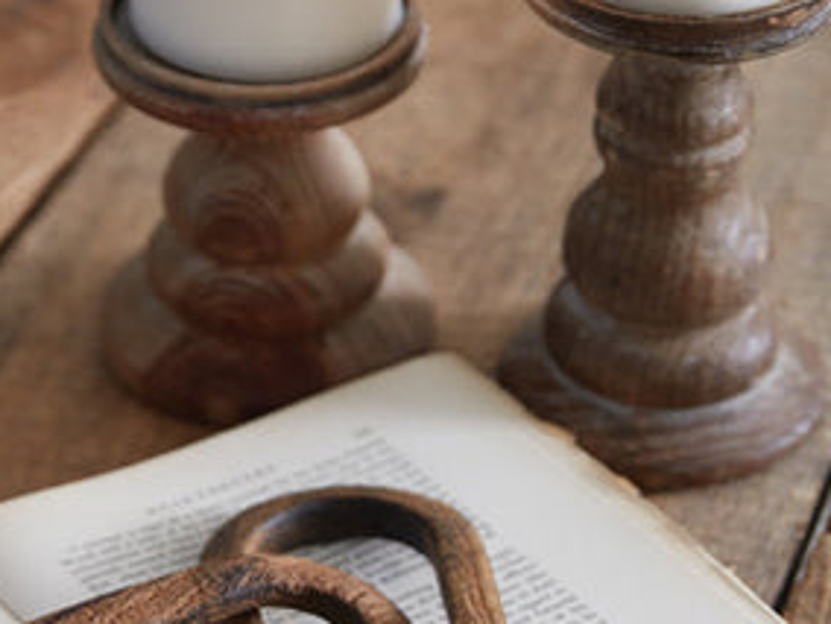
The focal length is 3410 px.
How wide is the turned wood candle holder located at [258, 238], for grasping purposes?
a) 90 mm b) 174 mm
a) 90 mm

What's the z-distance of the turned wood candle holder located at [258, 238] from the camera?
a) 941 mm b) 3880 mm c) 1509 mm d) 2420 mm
a) 941 mm

